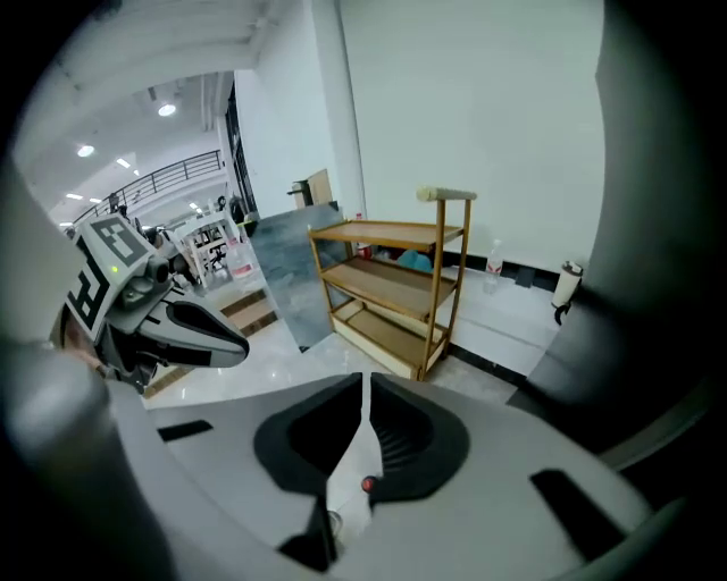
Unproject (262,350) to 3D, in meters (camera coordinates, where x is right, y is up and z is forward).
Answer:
(-0.776, -0.421, 1.137)

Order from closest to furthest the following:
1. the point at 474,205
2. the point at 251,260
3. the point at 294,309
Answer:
the point at 474,205
the point at 294,309
the point at 251,260

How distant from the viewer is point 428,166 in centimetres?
69.9

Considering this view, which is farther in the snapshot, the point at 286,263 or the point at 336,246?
the point at 336,246

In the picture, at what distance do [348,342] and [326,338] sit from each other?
0.547 ft

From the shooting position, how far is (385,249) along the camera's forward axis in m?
1.23

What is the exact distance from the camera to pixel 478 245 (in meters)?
0.72

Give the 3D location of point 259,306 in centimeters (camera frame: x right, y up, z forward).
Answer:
(-103.2, -12.5, 149.5)

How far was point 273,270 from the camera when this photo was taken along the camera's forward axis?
0.80m

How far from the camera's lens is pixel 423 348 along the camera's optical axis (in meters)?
0.92

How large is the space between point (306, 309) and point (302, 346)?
0.883ft

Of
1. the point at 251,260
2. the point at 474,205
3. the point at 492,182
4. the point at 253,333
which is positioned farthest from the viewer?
the point at 251,260

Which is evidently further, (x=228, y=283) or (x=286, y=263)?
(x=228, y=283)

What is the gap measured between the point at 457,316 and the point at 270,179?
88.45 inches

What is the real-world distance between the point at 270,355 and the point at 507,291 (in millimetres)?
1461

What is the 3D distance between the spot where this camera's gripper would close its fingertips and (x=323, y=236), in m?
0.74

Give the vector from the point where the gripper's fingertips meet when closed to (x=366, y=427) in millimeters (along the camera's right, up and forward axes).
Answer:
(6, -540, 543)

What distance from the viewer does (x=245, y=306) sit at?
59.52 inches

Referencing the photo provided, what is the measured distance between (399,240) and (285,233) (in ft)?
2.01

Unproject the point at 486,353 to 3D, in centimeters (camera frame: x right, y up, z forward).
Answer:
(58.0, -28.8, 70.5)

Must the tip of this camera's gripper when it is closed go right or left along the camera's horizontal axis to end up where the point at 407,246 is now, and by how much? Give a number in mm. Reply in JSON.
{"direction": "right", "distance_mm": 115}

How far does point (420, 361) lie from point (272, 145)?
227.6 centimetres

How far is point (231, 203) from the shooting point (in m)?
4.16

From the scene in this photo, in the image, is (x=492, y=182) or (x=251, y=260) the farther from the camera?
(x=251, y=260)

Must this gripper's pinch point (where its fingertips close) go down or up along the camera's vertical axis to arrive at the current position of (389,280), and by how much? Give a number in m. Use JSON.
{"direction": "up", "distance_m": 0.116}

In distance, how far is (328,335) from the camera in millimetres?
1193

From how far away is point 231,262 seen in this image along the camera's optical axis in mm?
1443
